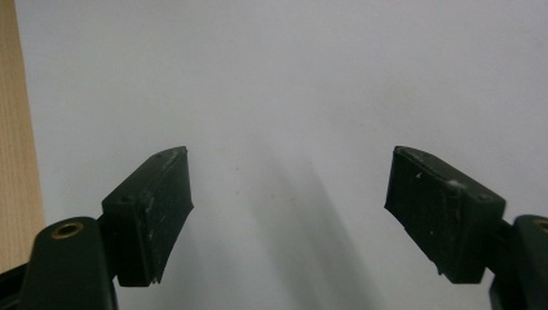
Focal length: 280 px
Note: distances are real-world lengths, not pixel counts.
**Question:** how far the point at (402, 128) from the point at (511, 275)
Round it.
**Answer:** The distance is about 11cm.

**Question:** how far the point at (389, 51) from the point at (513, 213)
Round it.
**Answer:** The distance is about 12cm.

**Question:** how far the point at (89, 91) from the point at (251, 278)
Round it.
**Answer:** The distance is about 15cm.

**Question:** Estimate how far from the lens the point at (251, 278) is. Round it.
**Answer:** It's 13cm away.

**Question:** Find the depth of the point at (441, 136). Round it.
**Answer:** About 16cm from the camera.

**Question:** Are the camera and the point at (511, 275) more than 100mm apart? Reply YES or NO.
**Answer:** NO.

